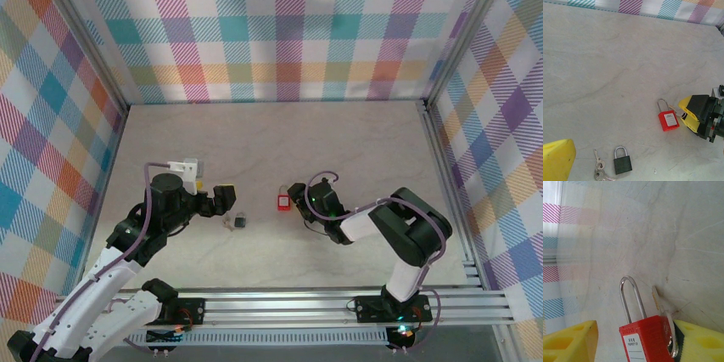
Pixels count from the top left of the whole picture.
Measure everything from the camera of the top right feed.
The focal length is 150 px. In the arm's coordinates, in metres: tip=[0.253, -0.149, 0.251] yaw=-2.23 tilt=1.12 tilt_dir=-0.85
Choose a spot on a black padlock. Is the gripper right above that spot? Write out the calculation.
Black padlock: pixel (622, 163)
Going straight down, the gripper lands at: (603, 180)
Error right in the picture: about 0.031 m
Error up in the picture: about 0.027 m
Picture right, in the arm's axes = (cos(yaw), sin(yaw)) = (cos(-2.23), sin(-2.23)) = (-0.612, -0.790)
Picture up, in the arm's axes = (-sin(yaw), cos(yaw)) = (0.790, -0.612)
Move = error right * picture right + error up * picture up = 0.031 * (-0.612, -0.790) + 0.027 * (0.790, -0.612) = (0.002, -0.041) m
New position = tip + move = (0.253, -0.149) + (0.002, -0.041) = (0.255, -0.190) m
Length of the move = sqrt(0.002^2 + (-0.041)^2) = 0.041 m
Lined up (within 0.02 m)? 0.041 >= 0.02, so no
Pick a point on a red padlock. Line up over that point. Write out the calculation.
Red padlock: pixel (668, 119)
Going straight down, the gripper lands at: (603, 180)
Error right in the picture: about 0.131 m
Error up in the picture: about 0.129 m
Picture right, in the arm's axes = (cos(yaw), sin(yaw)) = (cos(-2.23), sin(-2.23)) = (-0.612, -0.790)
Picture up, in the arm's axes = (-sin(yaw), cos(yaw)) = (0.790, -0.612)
Move = error right * picture right + error up * picture up = 0.131 * (-0.612, -0.790) + 0.129 * (0.790, -0.612) = (0.022, -0.182) m
New position = tip + move = (0.253, -0.149) + (0.022, -0.182) = (0.275, -0.331) m
Length of the move = sqrt(0.022^2 + (-0.182)^2) = 0.183 m
Lined up before moving (within 0.02 m)? 0.183 >= 0.02, so no
